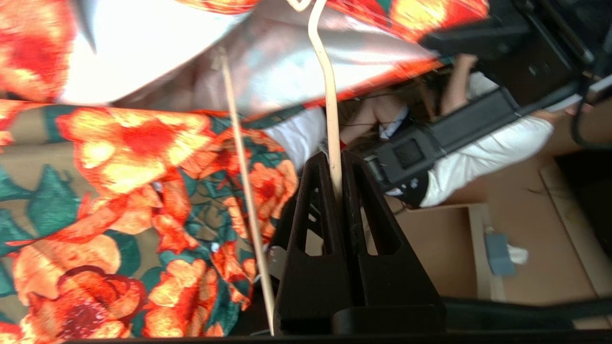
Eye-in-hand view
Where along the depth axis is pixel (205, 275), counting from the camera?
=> 38.8 cm
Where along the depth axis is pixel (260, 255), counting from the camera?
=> 46.8 cm
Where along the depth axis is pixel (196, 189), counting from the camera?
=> 41.7 cm
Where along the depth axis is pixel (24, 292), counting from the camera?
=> 25.3 cm
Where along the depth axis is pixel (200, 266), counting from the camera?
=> 37.9 cm
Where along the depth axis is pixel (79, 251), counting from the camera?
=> 29.1 cm
